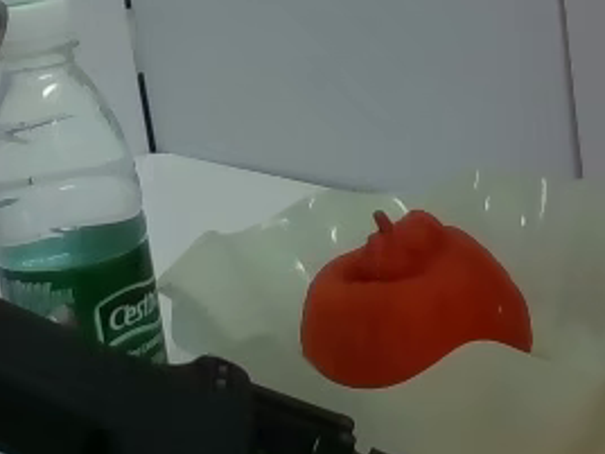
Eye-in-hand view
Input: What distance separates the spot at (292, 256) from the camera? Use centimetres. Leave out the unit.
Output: 60.7
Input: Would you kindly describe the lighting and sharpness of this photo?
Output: Rather dim and slightly soft.
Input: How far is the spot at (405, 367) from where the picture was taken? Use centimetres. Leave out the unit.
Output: 50.9
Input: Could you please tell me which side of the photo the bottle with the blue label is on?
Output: Left side, but its label is green.
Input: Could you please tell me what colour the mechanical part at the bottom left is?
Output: Black.
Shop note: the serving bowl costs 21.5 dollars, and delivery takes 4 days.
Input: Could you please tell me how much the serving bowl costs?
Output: The serving bowl costs 21.5 dollars.
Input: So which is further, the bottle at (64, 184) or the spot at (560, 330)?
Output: spot at (560, 330)
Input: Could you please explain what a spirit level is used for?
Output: A spirit level is used to check whether a surface is perfectly horizontal or vertical.
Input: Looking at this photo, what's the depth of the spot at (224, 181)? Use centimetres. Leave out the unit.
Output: 90.5
